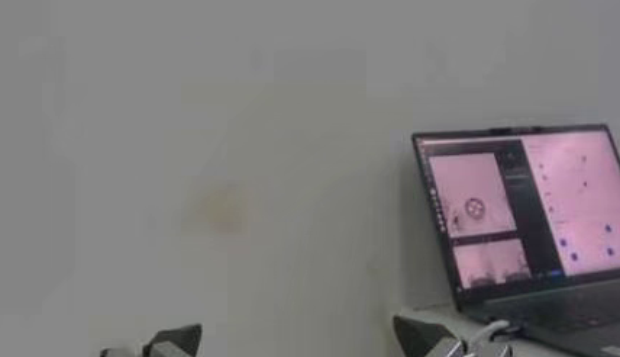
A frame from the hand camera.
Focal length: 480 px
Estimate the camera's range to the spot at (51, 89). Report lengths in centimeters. Looks like 57.9 centimeters.
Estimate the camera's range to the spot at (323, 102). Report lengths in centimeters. Looks like 70.3 centimeters.
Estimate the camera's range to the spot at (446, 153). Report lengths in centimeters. Looks like 72.8 centimeters.
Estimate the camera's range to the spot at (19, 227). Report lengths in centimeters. Looks like 55.4 centimeters.
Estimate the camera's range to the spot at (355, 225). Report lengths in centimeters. Looks like 70.4 centimeters.
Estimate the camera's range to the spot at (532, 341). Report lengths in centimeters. Looks like 50.4 centimeters.
